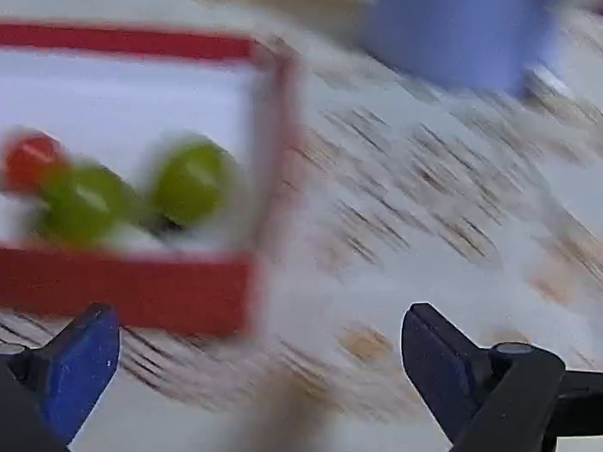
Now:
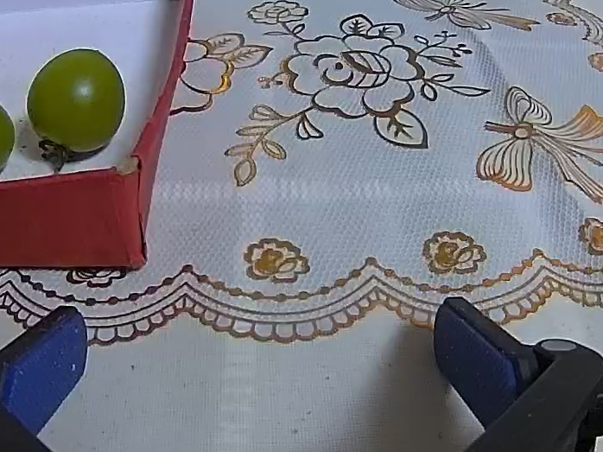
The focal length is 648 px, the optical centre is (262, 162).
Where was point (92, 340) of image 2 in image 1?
[207, 399]
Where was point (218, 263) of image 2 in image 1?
[315, 343]
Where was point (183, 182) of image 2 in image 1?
[280, 269]
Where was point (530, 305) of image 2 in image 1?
hidden
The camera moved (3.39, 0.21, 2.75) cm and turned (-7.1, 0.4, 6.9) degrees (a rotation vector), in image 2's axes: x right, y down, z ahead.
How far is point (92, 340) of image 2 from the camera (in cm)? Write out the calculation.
In image 1: (207, 399)
Lens distortion: too large to triangulate
Depth by eye ≈ 15.9 cm
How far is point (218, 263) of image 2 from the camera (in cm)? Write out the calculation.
In image 1: (315, 343)
Lens distortion: small
Without the rotation = (315, 343) rotated by (7.1, -0.4, -6.9) degrees = (325, 252)
Shift in x = 325 − 218 = 107 px
Pixels from centre = 325 − 262 = 63 px
Depth = (focal length × move right − pixels from centre × move ahead) ÷ shift = (648 × 3.39 − 63 × 2.75) ÷ 107 = (2196.72 − 173.25) ÷ 107 = 2023.47 ÷ 107 = 18.9 cm
